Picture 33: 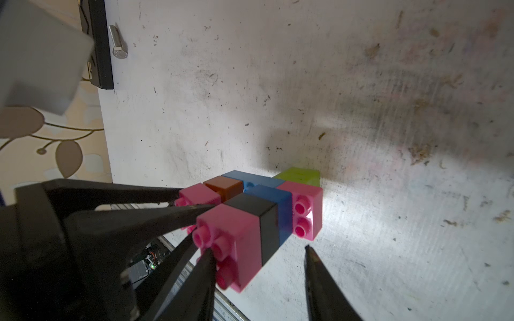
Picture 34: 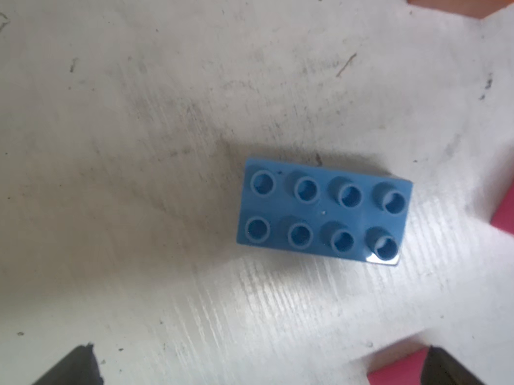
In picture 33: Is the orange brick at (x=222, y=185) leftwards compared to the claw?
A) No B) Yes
B) Yes
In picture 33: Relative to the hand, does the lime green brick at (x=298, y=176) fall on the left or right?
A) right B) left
A) right
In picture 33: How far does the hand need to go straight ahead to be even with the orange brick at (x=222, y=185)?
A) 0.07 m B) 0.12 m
A) 0.07 m
